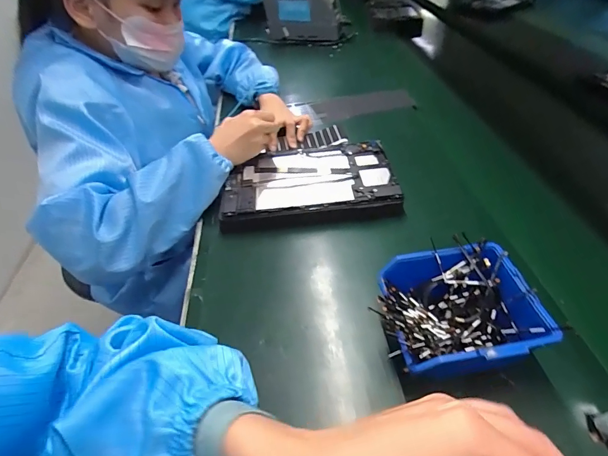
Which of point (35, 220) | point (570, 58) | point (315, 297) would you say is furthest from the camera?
point (570, 58)

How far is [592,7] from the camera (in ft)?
4.07

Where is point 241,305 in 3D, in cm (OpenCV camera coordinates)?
(-6.8, 8.5, 41.3)

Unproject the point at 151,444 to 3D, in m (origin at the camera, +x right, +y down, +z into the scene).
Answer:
(-0.079, 0.112, 0.197)

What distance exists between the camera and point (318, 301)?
40.8cm

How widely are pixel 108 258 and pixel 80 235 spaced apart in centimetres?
4.1

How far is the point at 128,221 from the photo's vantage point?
0.48 meters

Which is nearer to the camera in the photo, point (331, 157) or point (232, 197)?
point (232, 197)

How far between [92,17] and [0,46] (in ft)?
0.80

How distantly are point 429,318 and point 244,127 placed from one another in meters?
0.36

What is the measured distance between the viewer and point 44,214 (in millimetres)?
462

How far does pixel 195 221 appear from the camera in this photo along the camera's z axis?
52.4 centimetres

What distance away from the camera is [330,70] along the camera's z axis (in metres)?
1.08

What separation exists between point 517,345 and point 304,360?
0.612 feet

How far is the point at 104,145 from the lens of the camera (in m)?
0.52

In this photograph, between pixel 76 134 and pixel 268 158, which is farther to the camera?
pixel 268 158

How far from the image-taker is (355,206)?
0.49 m

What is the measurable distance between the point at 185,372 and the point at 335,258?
261mm

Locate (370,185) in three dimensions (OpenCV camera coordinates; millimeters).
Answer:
(95, -60, 517)

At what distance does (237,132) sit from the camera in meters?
0.54

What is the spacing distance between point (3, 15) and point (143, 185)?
42.4 cm

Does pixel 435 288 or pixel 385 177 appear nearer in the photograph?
pixel 435 288

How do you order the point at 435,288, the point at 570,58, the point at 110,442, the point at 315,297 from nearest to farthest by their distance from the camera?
the point at 110,442
the point at 435,288
the point at 315,297
the point at 570,58
